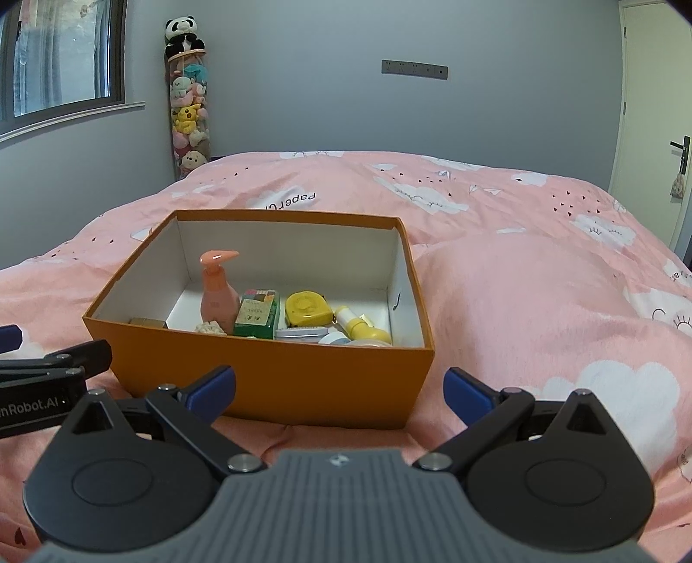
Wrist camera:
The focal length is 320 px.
Give the depth of the pink pump bottle at 218,295 relative to the camera. Report lengths in centimetres. Answer: About 33.8 cm
Give the depth of the surface at 162,106 relative to the camera. Report lengths in centimetres. Answer: About 162.7 cm
Give the depth of the orange box at 268,381 relative to the camera. Report lengths in centimetres. Answer: About 24.3 cm
Give the depth of the surface at 203,357 relative to the camera. Report lengths in centimetres. Answer: About 22.8 cm
Give the depth of the surface at 402,312 relative to the camera. Report lengths in centimetres. Answer: About 33.7 cm
Give the depth of the surface at 321,369 relative to the camera. Report lengths in centimetres. Answer: About 23.0 cm
So is the surface at 585,103 further from the camera than 300 cm, would you say? Yes or no? Answer: No
